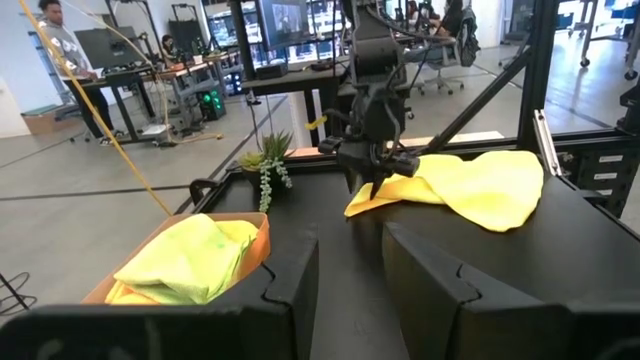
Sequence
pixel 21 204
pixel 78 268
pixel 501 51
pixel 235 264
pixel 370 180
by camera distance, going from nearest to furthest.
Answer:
1. pixel 235 264
2. pixel 370 180
3. pixel 78 268
4. pixel 21 204
5. pixel 501 51

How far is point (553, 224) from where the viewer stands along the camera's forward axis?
50.2cm

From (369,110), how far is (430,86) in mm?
4574

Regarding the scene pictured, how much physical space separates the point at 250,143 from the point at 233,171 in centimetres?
293.6

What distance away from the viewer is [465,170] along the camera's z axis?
65.6 cm

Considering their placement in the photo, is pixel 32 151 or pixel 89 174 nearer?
pixel 89 174

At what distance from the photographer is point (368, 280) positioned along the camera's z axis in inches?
17.93

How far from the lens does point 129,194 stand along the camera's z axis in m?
2.92

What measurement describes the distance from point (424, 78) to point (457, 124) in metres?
4.32

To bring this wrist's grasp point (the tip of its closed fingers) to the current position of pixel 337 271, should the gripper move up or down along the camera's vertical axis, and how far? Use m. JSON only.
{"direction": "down", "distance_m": 0.111}

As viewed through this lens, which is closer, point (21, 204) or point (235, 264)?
point (235, 264)

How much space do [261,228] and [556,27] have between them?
67.3 centimetres

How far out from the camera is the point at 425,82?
448.3cm

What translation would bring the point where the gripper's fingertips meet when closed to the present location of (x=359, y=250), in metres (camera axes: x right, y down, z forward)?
(0.049, 0.087, 0.407)

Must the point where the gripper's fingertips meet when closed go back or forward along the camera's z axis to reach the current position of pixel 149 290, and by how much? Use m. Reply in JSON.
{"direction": "forward", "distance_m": 0.288}

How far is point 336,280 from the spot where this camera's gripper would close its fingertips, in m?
0.37

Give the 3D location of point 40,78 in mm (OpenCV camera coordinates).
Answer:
(-4385, -1642, 4984)

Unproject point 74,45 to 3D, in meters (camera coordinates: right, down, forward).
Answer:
(-2.862, -1.599, 3.697)

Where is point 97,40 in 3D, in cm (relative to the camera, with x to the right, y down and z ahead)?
(-253.3, -161.6, 360.7)

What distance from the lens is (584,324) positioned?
3.5 centimetres

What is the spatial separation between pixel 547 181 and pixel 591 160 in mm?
209

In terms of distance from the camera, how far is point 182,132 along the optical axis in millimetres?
4332

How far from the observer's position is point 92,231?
2414 millimetres

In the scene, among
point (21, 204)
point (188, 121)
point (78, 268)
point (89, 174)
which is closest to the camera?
point (78, 268)

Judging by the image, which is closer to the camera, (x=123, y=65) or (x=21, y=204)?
(x=21, y=204)

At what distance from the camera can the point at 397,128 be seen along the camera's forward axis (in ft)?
1.53

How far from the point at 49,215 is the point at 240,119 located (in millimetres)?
2556
